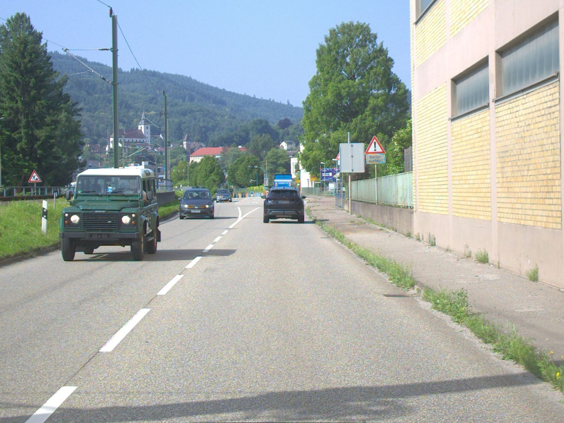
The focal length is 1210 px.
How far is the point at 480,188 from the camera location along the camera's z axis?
946 inches

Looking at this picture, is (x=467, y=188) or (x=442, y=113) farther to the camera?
(x=442, y=113)

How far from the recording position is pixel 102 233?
26.0 m

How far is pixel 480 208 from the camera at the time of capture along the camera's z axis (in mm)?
24043

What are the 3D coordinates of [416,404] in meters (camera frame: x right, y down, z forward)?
(0.96, 1.37, 8.65)

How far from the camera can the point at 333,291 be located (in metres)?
17.8

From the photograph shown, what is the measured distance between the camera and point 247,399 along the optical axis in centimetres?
878

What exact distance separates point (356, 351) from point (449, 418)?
318 cm

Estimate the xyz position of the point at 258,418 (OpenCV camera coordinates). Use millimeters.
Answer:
(-156, 1375, 8069)

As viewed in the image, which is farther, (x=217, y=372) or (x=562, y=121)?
(x=562, y=121)

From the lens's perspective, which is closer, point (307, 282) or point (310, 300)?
point (310, 300)

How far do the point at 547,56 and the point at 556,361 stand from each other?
9701mm

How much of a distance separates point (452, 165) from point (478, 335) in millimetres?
15458

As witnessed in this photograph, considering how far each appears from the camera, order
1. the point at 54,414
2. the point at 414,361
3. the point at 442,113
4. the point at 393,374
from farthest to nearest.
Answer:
the point at 442,113 → the point at 414,361 → the point at 393,374 → the point at 54,414

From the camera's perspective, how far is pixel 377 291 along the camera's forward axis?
1794 centimetres

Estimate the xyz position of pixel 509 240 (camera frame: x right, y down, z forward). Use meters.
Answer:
(3.94, 0.50, 20.97)

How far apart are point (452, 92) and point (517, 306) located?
13407 millimetres

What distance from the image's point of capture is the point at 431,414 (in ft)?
27.4

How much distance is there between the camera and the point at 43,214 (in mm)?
34228

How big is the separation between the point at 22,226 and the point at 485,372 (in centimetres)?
2198

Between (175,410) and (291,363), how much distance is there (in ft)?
8.07

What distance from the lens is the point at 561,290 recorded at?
16477mm

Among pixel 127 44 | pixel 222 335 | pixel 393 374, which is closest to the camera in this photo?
pixel 393 374
